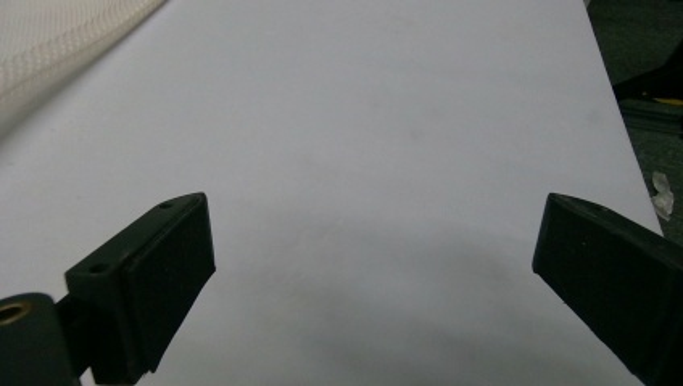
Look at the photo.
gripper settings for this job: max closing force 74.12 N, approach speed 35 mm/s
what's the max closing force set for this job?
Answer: the max closing force is 74.12 N.
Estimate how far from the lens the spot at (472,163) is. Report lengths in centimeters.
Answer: 16.7 centimeters
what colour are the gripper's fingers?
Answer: black
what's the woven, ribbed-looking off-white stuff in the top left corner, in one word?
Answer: fabric
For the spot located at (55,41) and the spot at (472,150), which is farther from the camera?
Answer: The spot located at (55,41)
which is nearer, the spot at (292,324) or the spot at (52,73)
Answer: The spot at (292,324)
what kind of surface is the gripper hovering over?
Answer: a plain, flat white surface
